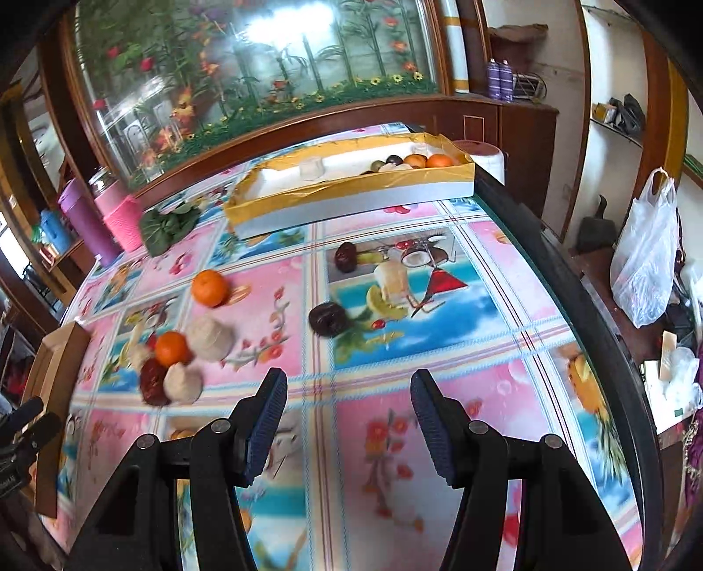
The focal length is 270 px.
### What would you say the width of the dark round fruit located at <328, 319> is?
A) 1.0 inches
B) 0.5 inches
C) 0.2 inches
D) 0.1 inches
A) 1.0 inches

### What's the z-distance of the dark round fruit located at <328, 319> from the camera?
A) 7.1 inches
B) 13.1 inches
A) 7.1 inches

